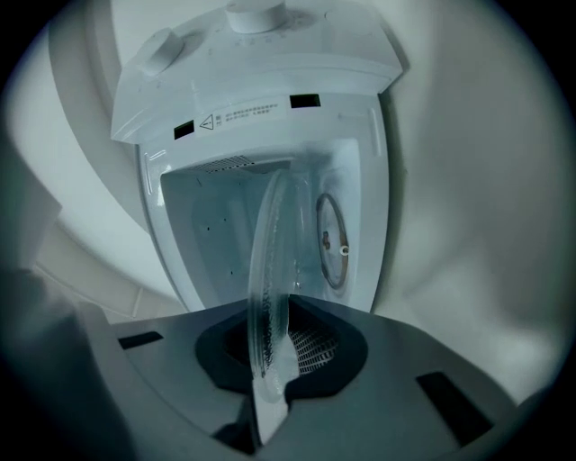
Depth reading at the surface at [165, 208]? Report lengths in metres. Leave out the unit. Answer: 0.106
Report the depth value at the surface at [318, 223]. Report lengths in metres. Leave out the unit. Answer: 0.294
What's the z-distance of the surface at [238, 192] from the camera? Report lengths in metres. Leave out the unit. Answer: 0.309
